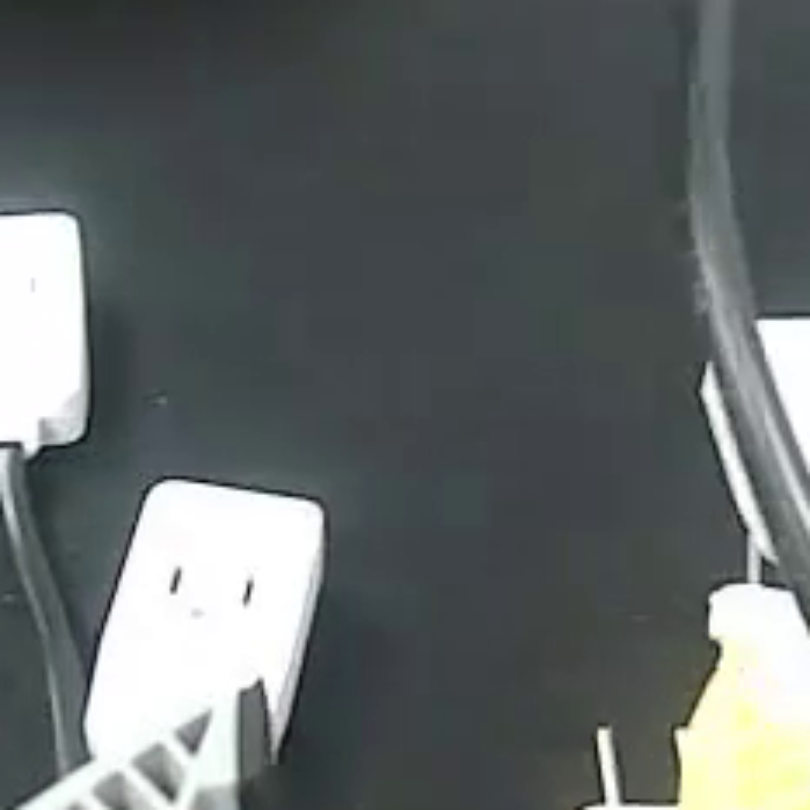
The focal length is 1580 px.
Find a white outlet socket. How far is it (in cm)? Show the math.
Location: (210, 599)
Edge pixels: (108, 609), (302, 648)
Size in the image = √((302 − 108)² + (648 − 609)²) = 198 px
Physical size ≈ 3.2 cm
Distance from the camera = focal length × physical size / size in the image = 1580 × 3.2 / 198 = 25.5 cm
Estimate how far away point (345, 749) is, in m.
0.257
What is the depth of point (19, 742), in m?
0.256
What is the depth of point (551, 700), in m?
0.267
